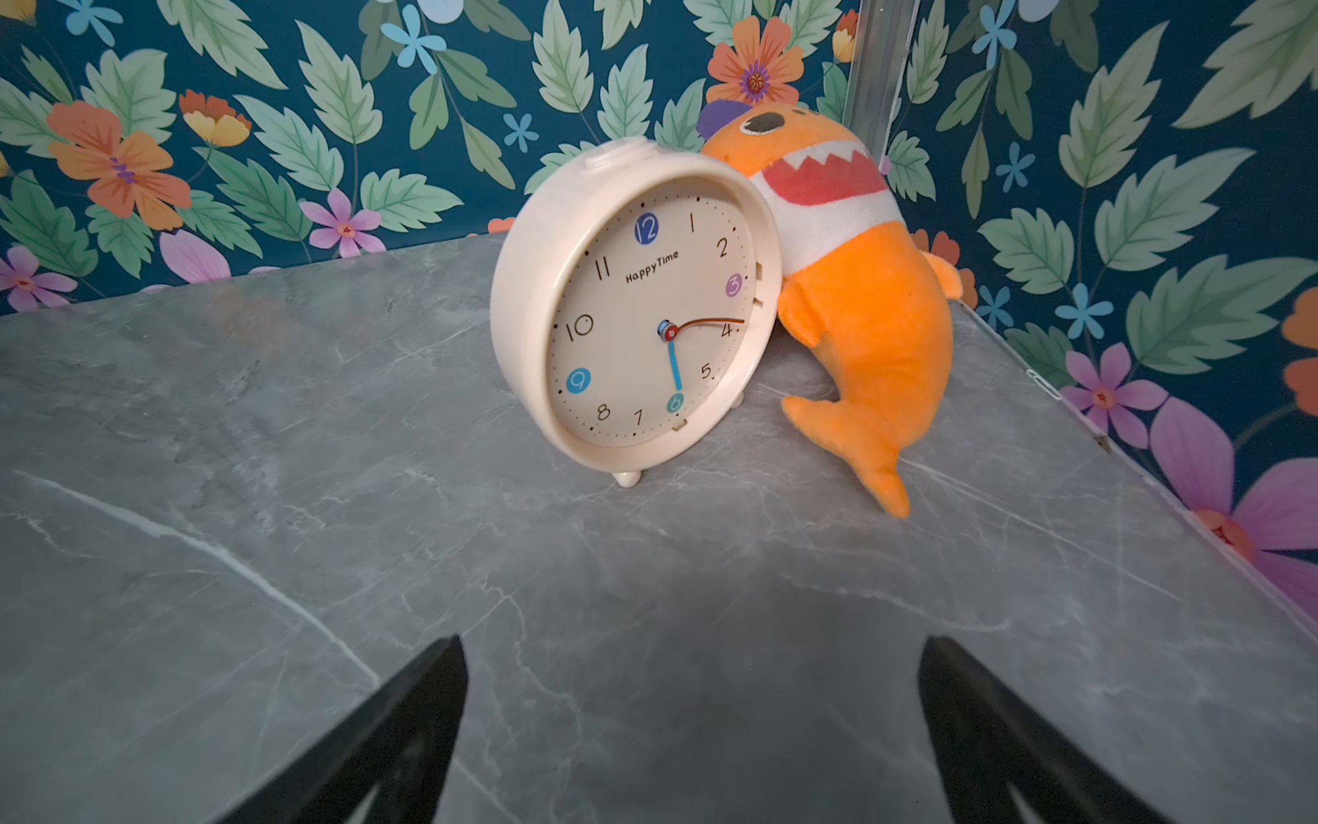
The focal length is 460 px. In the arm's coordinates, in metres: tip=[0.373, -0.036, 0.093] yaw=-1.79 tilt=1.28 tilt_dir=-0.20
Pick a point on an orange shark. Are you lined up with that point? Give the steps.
Orange shark: pixel (862, 304)
Spot straight below the gripper: (705, 754)
Gap right in the picture ~ 0.079 m
Gap up in the picture ~ 0.145 m
Picture right, in the arm's axes = (cos(yaw), sin(yaw)) = (cos(-1.79), sin(-1.79)) = (-0.217, -0.976)
Picture up, in the arm's axes = (-sin(yaw), cos(yaw)) = (0.976, -0.217)
Move = gap right * picture right + gap up * picture up = 0.079 * (-0.217, -0.976) + 0.145 * (0.976, -0.217) = (0.124, -0.109) m
Goal = tip + move = (0.373, -0.036) + (0.124, -0.109) = (0.497, -0.145) m
Length of the move = sqrt(0.124**2 + (-0.109)**2) = 0.165 m
Lined up (within 0.02 m)? 0.165 >= 0.02, so no
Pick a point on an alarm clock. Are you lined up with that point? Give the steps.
Alarm clock: pixel (638, 272)
Spot straight below the gripper: (705, 754)
Gap right in the picture ~ -0.015 m
Gap up in the picture ~ 0.119 m
Picture right, in the arm's axes = (cos(yaw), sin(yaw)) = (cos(-1.79), sin(-1.79)) = (-0.217, -0.976)
Picture up, in the arm's axes = (-sin(yaw), cos(yaw)) = (0.976, -0.217)
Move = gap right * picture right + gap up * picture up = -0.015 * (-0.217, -0.976) + 0.119 * (0.976, -0.217) = (0.119, -0.011) m
Goal = tip + move = (0.373, -0.036) + (0.119, -0.011) = (0.492, -0.047) m
Length of the move = sqrt(0.119**2 + (-0.011)**2) = 0.120 m
Lined up (within 0.02 m)? 0.120 >= 0.02, so no
